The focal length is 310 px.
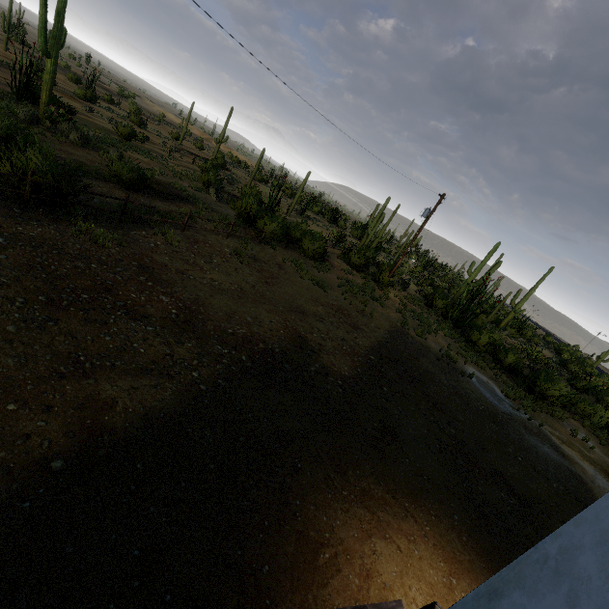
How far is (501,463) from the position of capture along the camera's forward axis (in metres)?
9.41

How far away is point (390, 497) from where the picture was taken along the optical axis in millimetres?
5680

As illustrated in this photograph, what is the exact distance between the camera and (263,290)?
11826 millimetres

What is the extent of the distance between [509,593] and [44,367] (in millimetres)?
5834

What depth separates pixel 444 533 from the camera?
18.4ft

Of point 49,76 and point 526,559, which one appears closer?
point 526,559

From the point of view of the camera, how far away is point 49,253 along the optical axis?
720cm

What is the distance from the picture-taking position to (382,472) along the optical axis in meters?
6.19

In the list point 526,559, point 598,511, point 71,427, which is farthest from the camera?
point 71,427

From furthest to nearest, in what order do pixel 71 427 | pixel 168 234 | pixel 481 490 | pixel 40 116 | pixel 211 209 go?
pixel 40 116
pixel 211 209
pixel 168 234
pixel 481 490
pixel 71 427

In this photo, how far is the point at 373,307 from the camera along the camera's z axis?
18538 millimetres

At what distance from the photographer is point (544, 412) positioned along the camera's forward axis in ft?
58.3

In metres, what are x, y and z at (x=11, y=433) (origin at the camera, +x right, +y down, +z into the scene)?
(-3.38, 1.49, 3.55)

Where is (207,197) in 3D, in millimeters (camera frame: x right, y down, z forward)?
(-7365, -8196, 23555)

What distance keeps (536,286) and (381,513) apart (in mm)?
43632

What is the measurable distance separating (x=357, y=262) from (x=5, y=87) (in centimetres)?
3111

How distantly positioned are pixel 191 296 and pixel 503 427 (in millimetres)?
12654

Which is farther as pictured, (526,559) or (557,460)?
(557,460)

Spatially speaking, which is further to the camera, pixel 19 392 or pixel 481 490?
pixel 481 490

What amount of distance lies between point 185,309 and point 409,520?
21.3ft

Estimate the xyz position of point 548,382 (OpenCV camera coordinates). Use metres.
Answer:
(14.34, 4.57, 18.16)

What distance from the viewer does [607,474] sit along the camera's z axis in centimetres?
1396

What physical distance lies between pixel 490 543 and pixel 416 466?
1.78 metres
